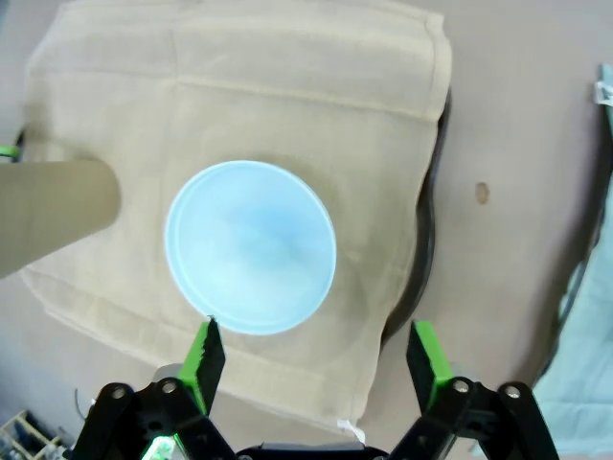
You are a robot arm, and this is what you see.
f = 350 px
The actual distance between the spot at (81, 259) and the bowl at (251, 245) is close to 23 centimeters.
The camera is separated from the bowl at (251, 245) by 21 centimeters.
From the look of it, the spot at (311, 33) is 21 centimeters from the camera.
From the viewpoint of this photo, the spot at (115, 250) is 30 centimeters away.
The camera is separated from the spot at (99, 60) by 25 centimeters.
The 3D distance between the spot at (572, 40) and the spot at (99, 60) comes to 40 centimeters.
Checking the spot at (402, 268) against the spot at (81, 259), the farther from the camera turns out to be the spot at (81, 259).
